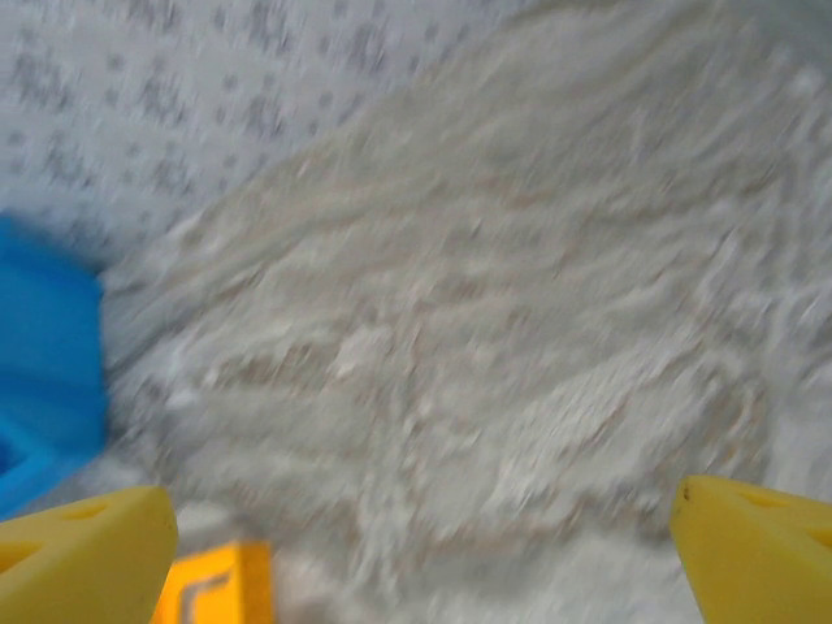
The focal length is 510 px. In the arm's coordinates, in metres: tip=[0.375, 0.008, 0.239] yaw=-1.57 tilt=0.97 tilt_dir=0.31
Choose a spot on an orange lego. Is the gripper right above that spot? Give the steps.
Orange lego: pixel (221, 585)
Going straight down, the gripper lands at: (590, 542)
Gap right in the image ≈ -0.242 m
Gap up in the image ≈ -0.021 m
Image right, in the arm's axes = (cos(yaw), sin(yaw)) = (cos(-1.57), sin(-1.57)) = (0.001, -1.000)
Image up, in the arm's axes = (-sin(yaw), cos(yaw)) = (1.000, 0.001)
Move = gap right * image right + gap up * image up = -0.242 * (0.001, -1.000) + (-0.021) * (1.000, 0.001) = (-0.021, 0.242) m
New position = tip + move = (0.375, 0.008) + (-0.021, 0.242) = (0.354, 0.250) m
Length of the move = sqrt((-0.021)^2 + 0.242^2) = 0.243 m
Lined up (within 0.02 m)? 0.243 >= 0.02, so no
